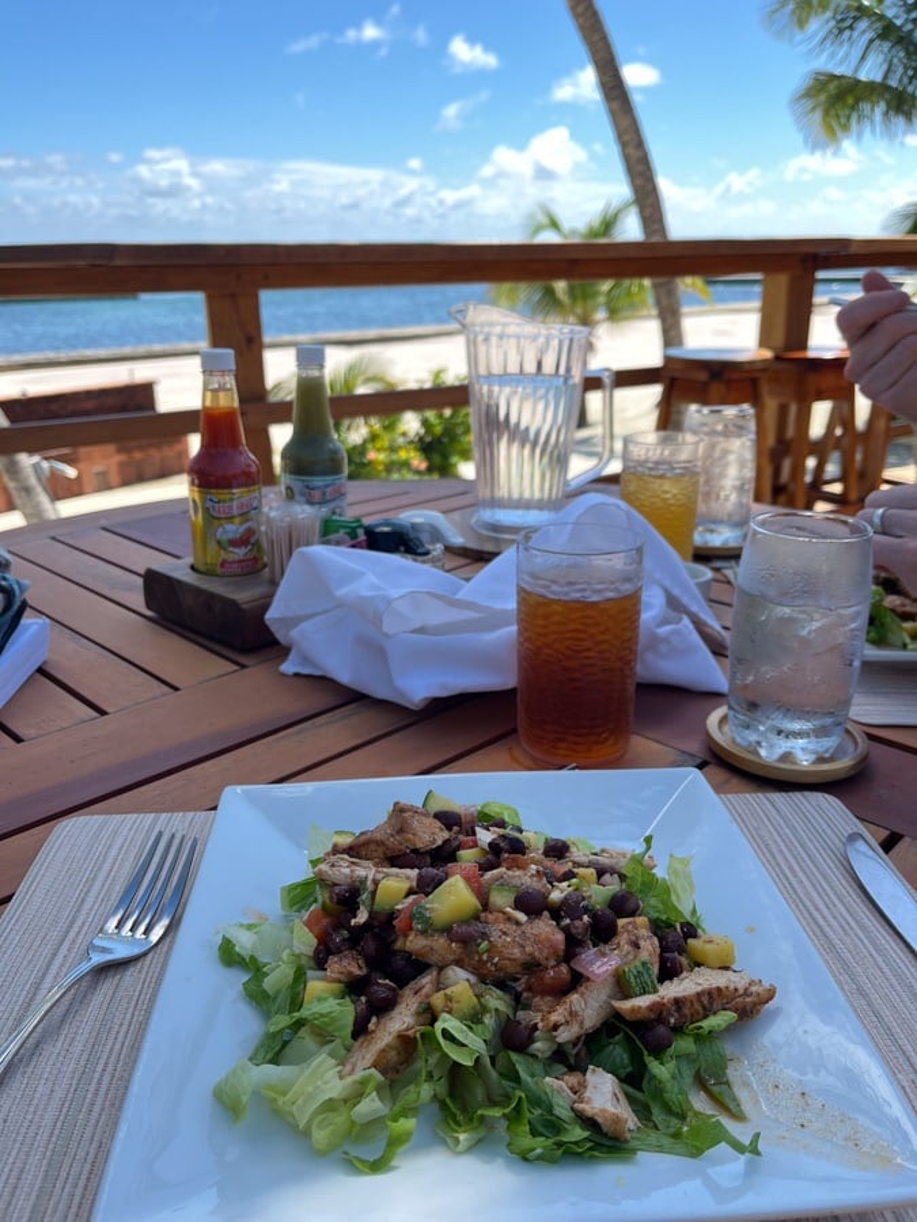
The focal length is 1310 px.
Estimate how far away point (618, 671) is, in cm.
77.1
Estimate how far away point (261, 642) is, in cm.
93.9
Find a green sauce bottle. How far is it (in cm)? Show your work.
Pixel: (313, 441)
Edges: (307, 344), (322, 516)
Span in pixels = sqrt((322 - 307)^2 + (516 - 344)^2) = 173 px
True span ≈ 13.4 cm
Depth = focal length * true span / span in pixels = 1310 * 13.4 / 173 = 101.5 cm
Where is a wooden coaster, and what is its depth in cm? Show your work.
Pixel: (788, 769)
Edges: (707, 740), (861, 765)
Span in pixels = sqrt((861 - 707)^2 + (765 - 740)^2) = 156 px
True span ≈ 9.2 cm
Depth = focal length * true span / span in pixels = 1310 * 9.2 / 156 = 77.3 cm
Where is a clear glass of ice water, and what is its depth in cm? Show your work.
Pixel: (798, 632)
Edges: (781, 759), (814, 512)
Span in pixels = sqrt((814 - 781)^2 + (759 - 512)^2) = 249 px
True span ≈ 14.5 cm
Depth = focal length * true span / span in pixels = 1310 * 14.5 / 249 = 76.3 cm
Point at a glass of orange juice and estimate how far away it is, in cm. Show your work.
Pixel: (576, 641)
Edges: (576, 763), (582, 522)
Span in pixels = sqrt((582 - 576)^2 + (763 - 522)^2) = 241 px
True span ≈ 14.3 cm
Depth = focal length * true span / span in pixels = 1310 * 14.3 / 241 = 77.7 cm
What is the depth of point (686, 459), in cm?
107.5
